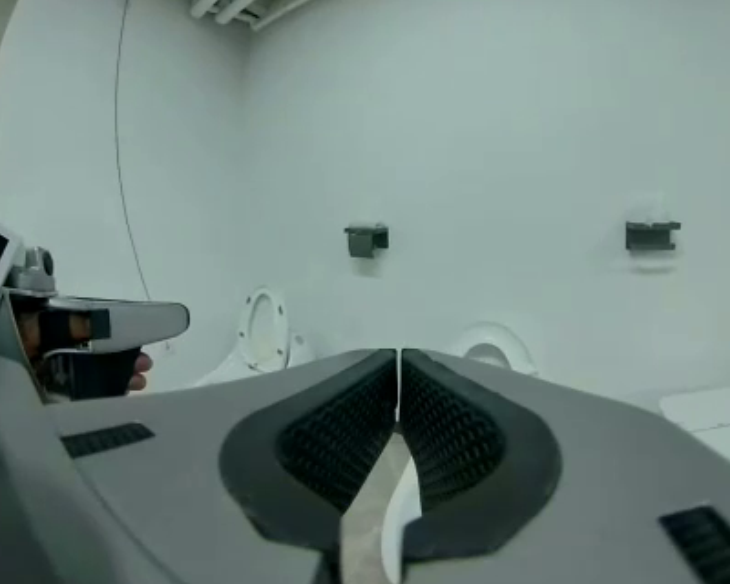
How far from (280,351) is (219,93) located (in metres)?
1.66

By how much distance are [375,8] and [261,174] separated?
116.9cm

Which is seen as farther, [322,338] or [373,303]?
[322,338]

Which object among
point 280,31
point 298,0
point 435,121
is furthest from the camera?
point 280,31

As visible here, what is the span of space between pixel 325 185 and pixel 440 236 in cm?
65.7

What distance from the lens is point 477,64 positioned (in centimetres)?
78.8

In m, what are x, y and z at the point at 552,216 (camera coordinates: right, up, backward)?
(0.663, 0.241, -0.828)

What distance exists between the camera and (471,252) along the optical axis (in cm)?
103.2

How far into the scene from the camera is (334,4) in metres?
1.03

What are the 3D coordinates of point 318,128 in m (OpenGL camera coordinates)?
(-0.265, 0.836, -1.283)

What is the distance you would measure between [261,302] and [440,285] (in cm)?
86.1

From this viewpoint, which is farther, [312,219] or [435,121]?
[312,219]

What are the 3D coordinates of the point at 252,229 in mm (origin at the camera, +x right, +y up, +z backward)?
(-746, 388, -1759)

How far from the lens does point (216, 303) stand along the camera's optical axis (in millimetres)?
1788

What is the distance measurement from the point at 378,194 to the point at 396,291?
44.7 centimetres

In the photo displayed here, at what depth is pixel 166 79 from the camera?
1.19m

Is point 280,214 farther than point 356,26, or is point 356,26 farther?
point 280,214

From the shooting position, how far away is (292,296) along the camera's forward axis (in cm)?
167.0

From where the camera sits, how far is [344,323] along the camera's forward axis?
1496mm

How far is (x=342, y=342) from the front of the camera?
1536 mm

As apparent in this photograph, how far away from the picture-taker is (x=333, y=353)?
1596 millimetres

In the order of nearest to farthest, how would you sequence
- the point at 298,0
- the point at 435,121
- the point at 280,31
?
the point at 435,121 < the point at 298,0 < the point at 280,31

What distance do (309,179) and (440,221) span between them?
761 millimetres
